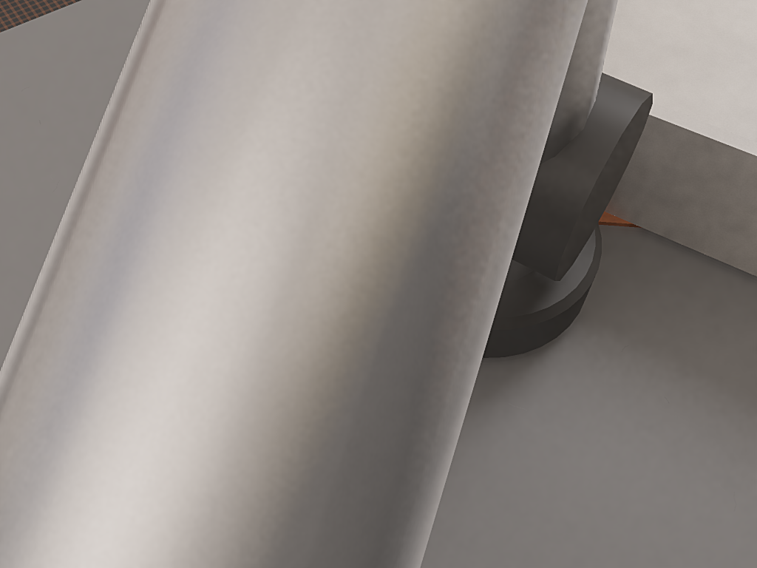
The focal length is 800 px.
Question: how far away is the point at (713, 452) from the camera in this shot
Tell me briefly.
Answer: Estimated at 14.5 inches.

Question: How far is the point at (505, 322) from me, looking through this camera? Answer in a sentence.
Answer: I'd say 14.3 inches.

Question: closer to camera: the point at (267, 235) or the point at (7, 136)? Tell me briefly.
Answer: Looks like the point at (267, 235).

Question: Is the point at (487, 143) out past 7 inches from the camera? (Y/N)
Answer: N.

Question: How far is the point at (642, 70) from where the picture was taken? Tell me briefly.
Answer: 19.6 inches from the camera.

